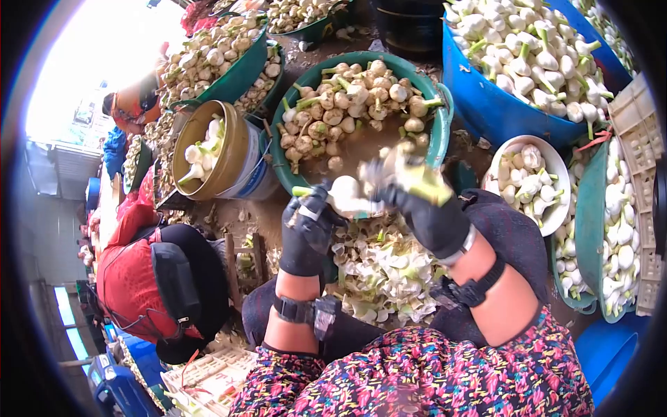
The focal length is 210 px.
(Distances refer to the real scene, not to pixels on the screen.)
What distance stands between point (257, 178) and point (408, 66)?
0.606 m

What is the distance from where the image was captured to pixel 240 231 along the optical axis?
86.5 centimetres

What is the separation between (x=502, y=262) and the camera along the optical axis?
0.639ft

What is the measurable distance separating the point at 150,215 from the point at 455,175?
1.195m

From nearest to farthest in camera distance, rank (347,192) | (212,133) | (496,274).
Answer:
(496,274) < (347,192) < (212,133)

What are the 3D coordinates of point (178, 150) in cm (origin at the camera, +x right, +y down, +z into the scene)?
(-57.1, -19.7, 55.3)

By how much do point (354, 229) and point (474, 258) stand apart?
519 mm

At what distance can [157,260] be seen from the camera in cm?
42.1

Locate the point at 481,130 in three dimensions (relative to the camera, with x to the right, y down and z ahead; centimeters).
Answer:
(44.2, -24.9, 55.9)

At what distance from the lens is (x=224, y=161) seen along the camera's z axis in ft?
1.558

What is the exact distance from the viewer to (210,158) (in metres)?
0.552

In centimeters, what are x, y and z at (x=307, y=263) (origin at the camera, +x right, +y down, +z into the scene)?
(-5.2, 7.8, 28.6)

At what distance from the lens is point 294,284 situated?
280 millimetres

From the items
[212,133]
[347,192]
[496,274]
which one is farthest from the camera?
[212,133]

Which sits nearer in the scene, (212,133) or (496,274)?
(496,274)

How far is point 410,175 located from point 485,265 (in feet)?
0.429

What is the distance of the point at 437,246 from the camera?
0.213 meters

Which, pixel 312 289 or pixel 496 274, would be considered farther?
pixel 312 289

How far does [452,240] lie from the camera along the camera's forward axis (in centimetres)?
20.4

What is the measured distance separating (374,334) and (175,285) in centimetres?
55.0

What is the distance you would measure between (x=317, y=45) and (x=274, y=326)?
1.146 metres

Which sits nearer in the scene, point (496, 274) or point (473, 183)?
point (496, 274)

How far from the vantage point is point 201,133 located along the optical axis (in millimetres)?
574
